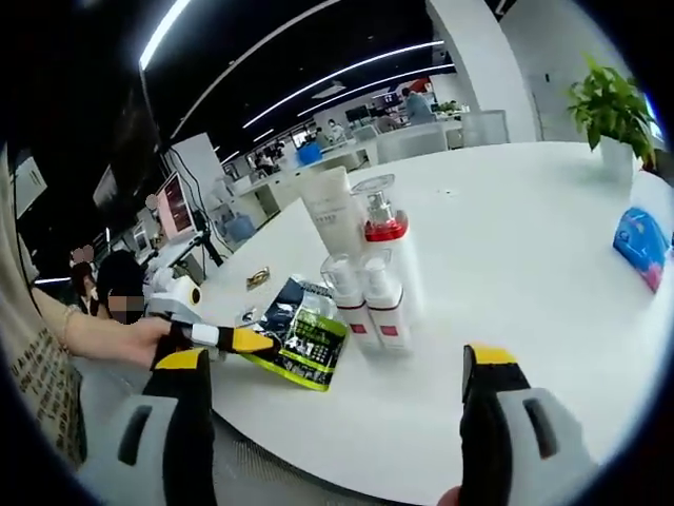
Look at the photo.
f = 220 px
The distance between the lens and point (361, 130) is 3.12 m.
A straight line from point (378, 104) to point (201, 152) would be 3.90 m long.
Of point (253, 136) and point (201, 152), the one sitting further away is point (253, 136).
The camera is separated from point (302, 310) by 0.26 m.
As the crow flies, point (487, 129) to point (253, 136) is 5.29 m.
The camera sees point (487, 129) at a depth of 1.24 m.
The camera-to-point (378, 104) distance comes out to 4.02 m.
